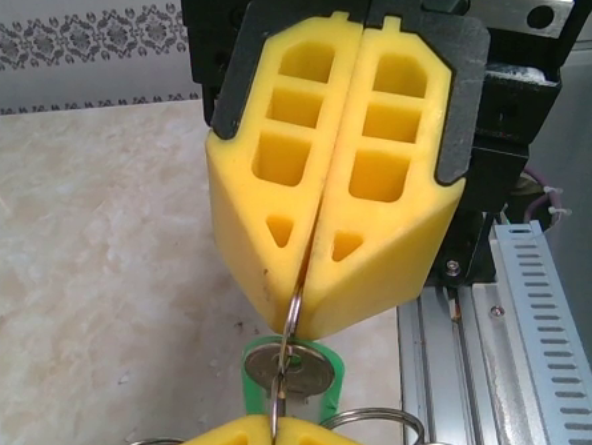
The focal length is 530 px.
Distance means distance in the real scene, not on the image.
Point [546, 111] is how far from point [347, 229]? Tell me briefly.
Somewhere around 0.081m.
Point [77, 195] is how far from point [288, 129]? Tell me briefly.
Somewhere around 0.555m.
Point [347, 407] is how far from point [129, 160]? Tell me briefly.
Somewhere around 0.417m.
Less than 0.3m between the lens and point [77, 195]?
no
